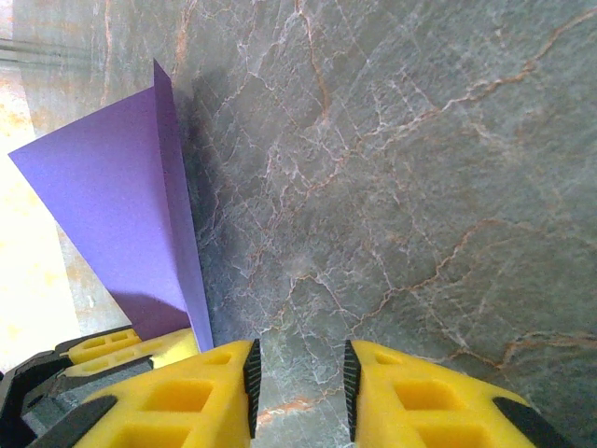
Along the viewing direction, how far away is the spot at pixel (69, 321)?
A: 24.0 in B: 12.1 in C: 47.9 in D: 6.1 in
A
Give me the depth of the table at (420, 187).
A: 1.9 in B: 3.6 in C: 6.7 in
B
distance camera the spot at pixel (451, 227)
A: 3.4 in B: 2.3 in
A
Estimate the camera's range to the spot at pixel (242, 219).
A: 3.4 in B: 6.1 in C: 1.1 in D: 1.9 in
B
